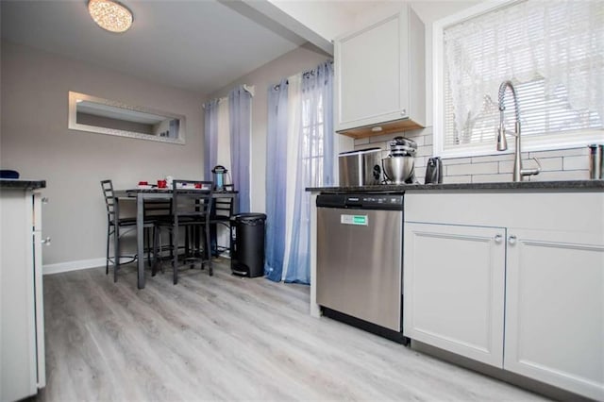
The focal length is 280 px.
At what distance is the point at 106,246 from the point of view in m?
3.48

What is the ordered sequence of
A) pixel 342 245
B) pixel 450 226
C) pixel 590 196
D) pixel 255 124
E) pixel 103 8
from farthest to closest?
pixel 255 124 → pixel 103 8 → pixel 342 245 → pixel 450 226 → pixel 590 196

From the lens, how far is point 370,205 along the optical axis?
163 cm

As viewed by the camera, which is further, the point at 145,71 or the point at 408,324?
the point at 145,71

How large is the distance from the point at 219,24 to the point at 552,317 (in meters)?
3.11

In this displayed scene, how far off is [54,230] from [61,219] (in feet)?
0.45

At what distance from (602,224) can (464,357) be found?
2.68ft

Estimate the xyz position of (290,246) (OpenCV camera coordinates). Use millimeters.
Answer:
(-121, 471, 2916)

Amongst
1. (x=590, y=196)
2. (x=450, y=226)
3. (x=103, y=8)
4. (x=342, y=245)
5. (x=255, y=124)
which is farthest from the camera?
(x=255, y=124)

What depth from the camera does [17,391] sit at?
3.36ft

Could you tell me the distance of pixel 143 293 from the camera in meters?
2.42

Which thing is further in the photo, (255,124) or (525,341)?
(255,124)

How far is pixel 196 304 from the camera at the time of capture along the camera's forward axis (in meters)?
2.19

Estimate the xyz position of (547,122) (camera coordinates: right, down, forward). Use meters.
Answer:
(1.39, -0.45, 1.60)

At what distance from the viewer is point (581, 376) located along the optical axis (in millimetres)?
1072

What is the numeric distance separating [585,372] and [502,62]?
1647 millimetres

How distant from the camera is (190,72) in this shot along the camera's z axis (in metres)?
3.58

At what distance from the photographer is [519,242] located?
1.19m

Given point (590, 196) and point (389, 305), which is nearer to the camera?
point (590, 196)

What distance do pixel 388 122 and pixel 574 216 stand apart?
114cm

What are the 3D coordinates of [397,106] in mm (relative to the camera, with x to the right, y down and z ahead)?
(633, -627, 1873)

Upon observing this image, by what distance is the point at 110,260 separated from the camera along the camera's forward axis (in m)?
3.38

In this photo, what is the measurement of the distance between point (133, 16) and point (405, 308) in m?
3.12
